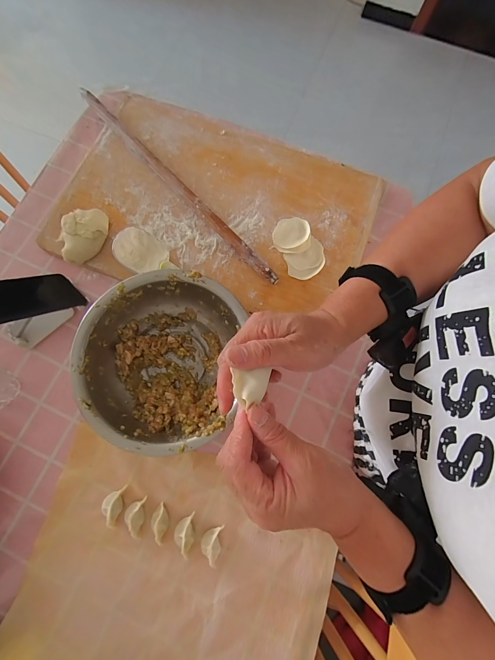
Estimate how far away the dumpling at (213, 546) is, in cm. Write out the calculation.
Edge pixels: (217, 526), (211, 567)
Actual size: about 6.3 cm
Apparent size = sqrt((217 - 211)^2 + (567 - 526)^2) = 41 px
Focal length: about 290 px
Distance = focal length * actual size / apparent size = 290 * 6.3 / 41 = 44.6 cm
